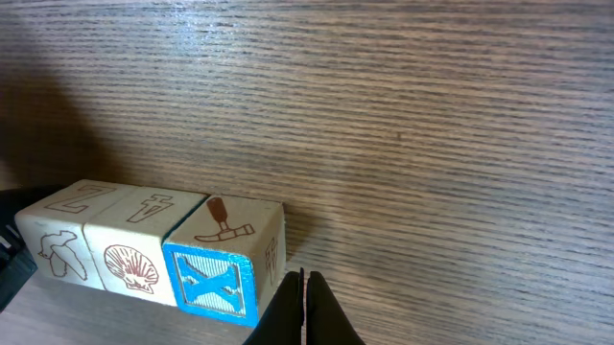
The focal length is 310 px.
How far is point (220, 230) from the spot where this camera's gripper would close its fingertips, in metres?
0.03

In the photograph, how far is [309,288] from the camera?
0.08m

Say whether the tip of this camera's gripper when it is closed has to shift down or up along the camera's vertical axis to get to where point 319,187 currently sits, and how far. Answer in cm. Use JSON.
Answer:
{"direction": "up", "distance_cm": 2.9}

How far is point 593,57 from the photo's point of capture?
0.240 feet

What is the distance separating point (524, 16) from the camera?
2.87 inches

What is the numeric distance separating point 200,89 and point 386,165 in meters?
0.07

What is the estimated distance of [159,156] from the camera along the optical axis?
4.66 inches

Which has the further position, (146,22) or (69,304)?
(69,304)

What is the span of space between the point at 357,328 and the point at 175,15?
13.5 centimetres

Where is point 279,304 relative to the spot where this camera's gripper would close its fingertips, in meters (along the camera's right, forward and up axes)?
(-0.005, -0.024, 0.005)

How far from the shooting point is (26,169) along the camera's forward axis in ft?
0.46

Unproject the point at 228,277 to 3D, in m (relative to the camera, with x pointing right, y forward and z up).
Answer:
(-0.022, 0.093, -0.032)

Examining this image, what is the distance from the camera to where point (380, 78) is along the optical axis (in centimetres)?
8.7

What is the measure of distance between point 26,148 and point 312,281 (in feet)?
0.46

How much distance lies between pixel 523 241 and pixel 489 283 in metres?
0.02

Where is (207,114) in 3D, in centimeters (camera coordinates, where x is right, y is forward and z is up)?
(-3.3, 10.5, 1.9)

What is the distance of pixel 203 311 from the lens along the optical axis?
0.10 m

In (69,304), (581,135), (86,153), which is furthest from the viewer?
(69,304)

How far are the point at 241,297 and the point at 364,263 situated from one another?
0.153 feet

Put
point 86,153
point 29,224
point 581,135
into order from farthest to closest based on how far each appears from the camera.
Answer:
1. point 86,153
2. point 29,224
3. point 581,135

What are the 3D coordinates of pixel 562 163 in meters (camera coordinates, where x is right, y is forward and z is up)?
(0.071, 0.084, 0.002)

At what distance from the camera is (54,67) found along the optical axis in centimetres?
11.3

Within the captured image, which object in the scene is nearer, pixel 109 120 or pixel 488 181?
pixel 488 181

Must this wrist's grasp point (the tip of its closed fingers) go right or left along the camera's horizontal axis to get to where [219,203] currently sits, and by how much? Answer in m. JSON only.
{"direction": "left", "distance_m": 0.031}

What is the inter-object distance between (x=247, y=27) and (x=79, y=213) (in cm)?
8.6

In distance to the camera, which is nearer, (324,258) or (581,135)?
(581,135)

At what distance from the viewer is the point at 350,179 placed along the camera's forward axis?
0.10 metres
